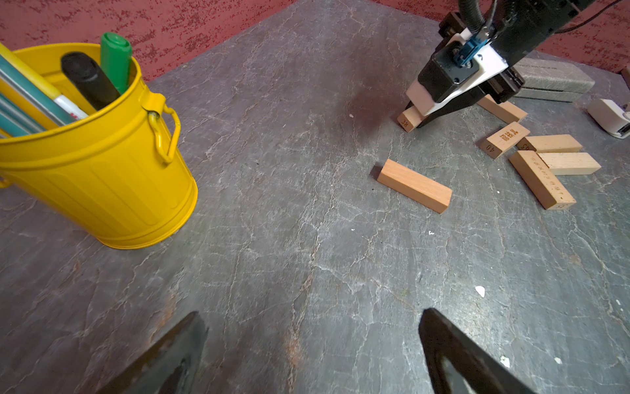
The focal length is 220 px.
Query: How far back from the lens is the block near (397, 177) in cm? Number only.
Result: 24.6
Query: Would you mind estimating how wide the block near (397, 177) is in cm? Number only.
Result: 2.8
